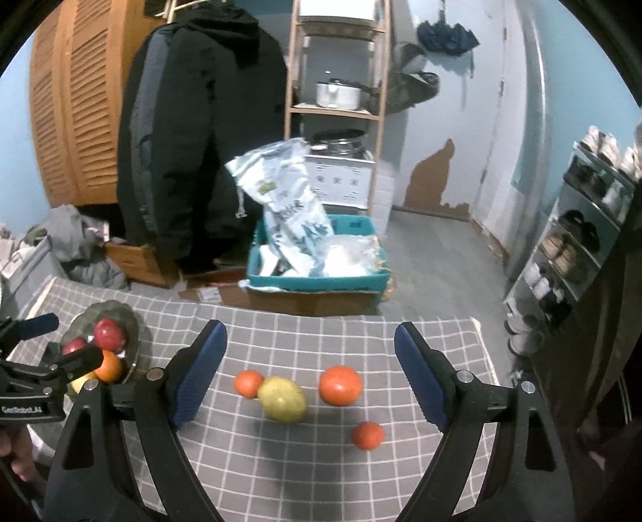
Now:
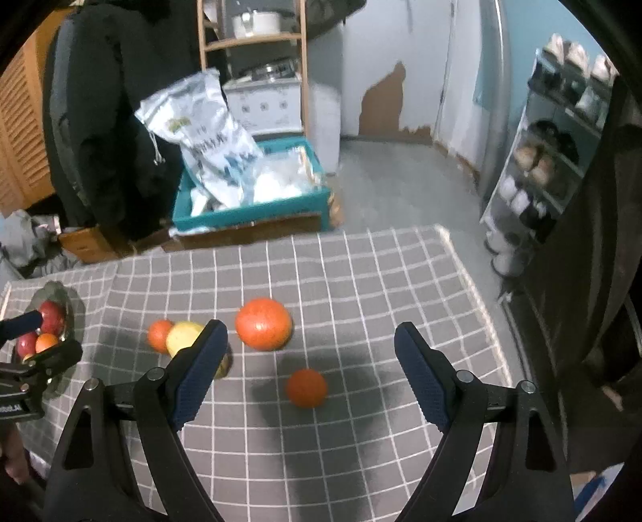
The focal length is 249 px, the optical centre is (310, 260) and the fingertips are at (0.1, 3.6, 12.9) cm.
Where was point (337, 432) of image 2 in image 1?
[385, 469]
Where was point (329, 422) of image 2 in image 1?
[379, 461]
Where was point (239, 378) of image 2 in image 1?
[312, 424]
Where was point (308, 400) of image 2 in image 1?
[369, 444]
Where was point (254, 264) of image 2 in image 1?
[332, 336]
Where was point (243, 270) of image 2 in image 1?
[322, 339]
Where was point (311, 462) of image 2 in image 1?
[363, 490]
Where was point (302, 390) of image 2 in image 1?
[365, 436]
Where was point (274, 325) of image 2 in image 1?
[350, 387]
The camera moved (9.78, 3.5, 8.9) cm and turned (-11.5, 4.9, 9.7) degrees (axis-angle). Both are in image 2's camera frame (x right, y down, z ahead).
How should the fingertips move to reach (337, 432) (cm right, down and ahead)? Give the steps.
Match in image 1: (385, 469)
Lens distortion: too large to triangulate
Depth by eye ≈ 22.7 cm
Right of the camera ≈ 3.0 cm
Down from the camera ≈ 19.2 cm
From the fingertips = (right, down, depth) - fingertips = (3.0, 19.2, 22.7) - (0.1, 3.6, 12.9) = (2.9, 15.6, 9.8) cm
Between the fingers? no
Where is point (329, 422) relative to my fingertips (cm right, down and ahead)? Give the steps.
Match in image 1: (379, 461)
Lens distortion: too large to triangulate
Depth by eye ≈ 23.6 cm
Right of the camera ≈ 2.1 cm
Down from the camera ≈ 18.3 cm
From the fingertips = (right, down, depth) - fingertips = (2.1, 18.3, 23.6) - (0.1, 3.6, 12.9) = (2.0, 14.7, 10.7) cm
Between the fingers? no
